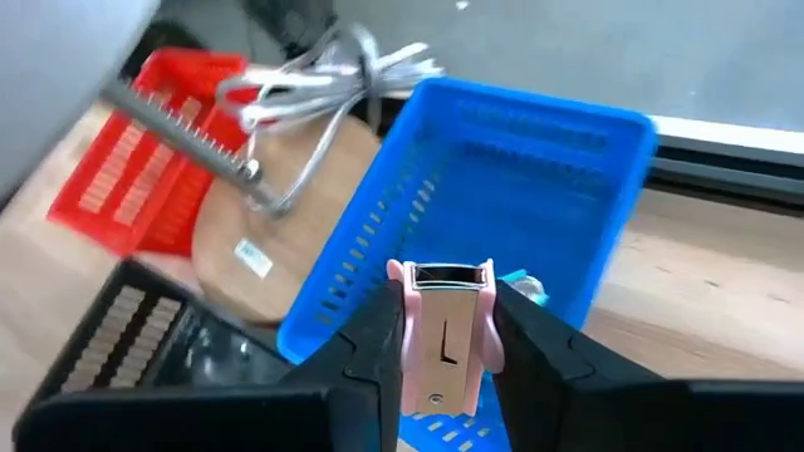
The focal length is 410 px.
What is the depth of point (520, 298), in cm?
9.3
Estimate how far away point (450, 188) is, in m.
0.23
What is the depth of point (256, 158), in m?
0.26
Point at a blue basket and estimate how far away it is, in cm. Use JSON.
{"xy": [504, 177], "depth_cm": 22.6}
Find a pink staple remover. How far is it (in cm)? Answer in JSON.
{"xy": [450, 339], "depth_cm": 9.7}
